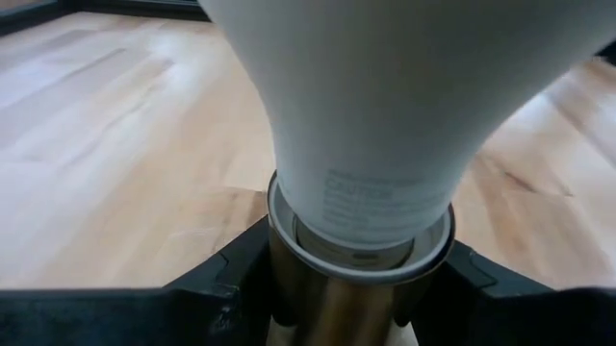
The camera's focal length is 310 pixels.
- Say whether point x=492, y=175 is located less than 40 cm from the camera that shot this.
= Yes
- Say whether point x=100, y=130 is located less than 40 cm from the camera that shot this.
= Yes
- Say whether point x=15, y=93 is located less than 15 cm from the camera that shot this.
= No
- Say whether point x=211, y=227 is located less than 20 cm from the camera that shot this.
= Yes
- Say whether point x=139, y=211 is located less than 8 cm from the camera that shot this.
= No
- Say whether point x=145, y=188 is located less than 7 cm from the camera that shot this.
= No
